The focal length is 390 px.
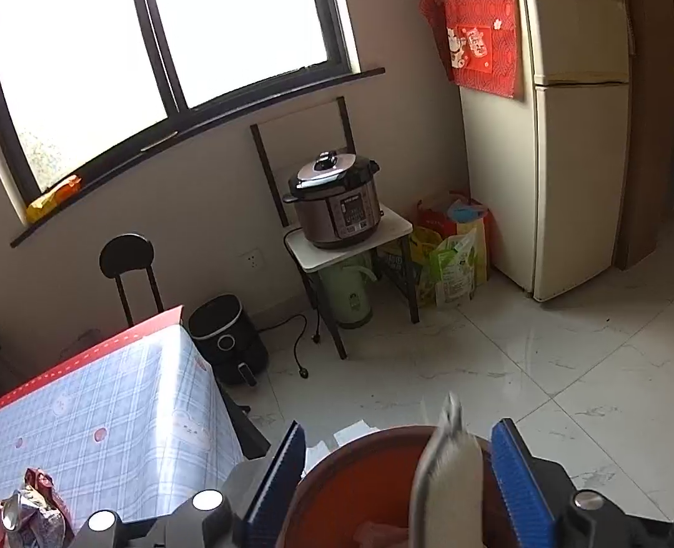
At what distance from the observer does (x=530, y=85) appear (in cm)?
96.9

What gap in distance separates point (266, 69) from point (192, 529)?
5.306 ft

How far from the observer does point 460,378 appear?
3.992 feet

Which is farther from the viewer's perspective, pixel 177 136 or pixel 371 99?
pixel 371 99

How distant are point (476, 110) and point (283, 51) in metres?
0.797

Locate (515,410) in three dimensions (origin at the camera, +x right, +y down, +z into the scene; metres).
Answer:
(0.553, 0.419, 1.052)

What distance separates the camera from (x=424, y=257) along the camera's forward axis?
144.7 centimetres

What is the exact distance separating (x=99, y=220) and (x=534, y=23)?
1568 millimetres

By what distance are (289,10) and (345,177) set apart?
0.844 meters

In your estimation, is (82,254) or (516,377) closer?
(516,377)

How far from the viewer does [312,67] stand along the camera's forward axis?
1427mm

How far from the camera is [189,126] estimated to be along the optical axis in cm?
133.3

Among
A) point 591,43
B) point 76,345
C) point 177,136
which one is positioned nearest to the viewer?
point 591,43

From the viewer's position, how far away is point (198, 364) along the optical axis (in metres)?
0.543

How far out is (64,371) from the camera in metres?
0.609

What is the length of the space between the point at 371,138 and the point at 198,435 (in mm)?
1345

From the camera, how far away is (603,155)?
109.5 centimetres

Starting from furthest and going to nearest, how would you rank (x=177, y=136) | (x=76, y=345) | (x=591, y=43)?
(x=76, y=345)
(x=177, y=136)
(x=591, y=43)

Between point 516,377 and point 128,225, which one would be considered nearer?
point 516,377

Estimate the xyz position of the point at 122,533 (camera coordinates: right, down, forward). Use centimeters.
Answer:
(-5.2, 5.5, 6.2)

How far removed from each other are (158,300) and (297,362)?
632mm

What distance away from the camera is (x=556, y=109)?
96.0 cm

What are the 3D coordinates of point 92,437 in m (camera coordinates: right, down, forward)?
(-0.366, 0.216, 0.439)
